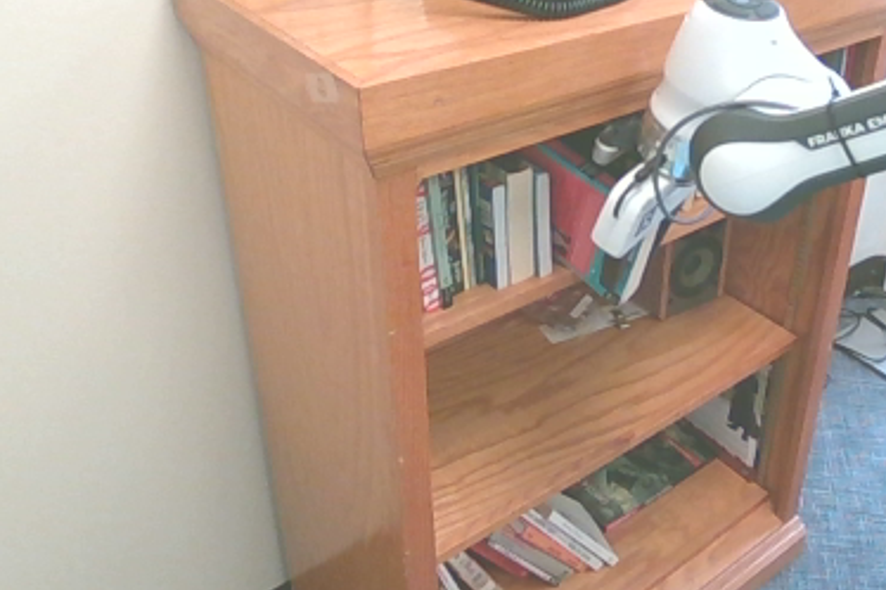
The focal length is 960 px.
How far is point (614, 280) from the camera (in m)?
1.020
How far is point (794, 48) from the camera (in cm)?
81.5
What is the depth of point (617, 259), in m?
0.994
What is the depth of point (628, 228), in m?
0.890
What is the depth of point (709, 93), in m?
0.840
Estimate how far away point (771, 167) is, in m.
0.740
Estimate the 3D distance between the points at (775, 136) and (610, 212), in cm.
21.2
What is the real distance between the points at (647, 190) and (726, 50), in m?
0.151
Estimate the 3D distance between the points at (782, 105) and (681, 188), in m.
0.204
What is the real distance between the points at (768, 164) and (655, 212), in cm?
20.2
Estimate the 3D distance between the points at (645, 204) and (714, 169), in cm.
13.1
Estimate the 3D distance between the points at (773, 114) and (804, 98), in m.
0.056
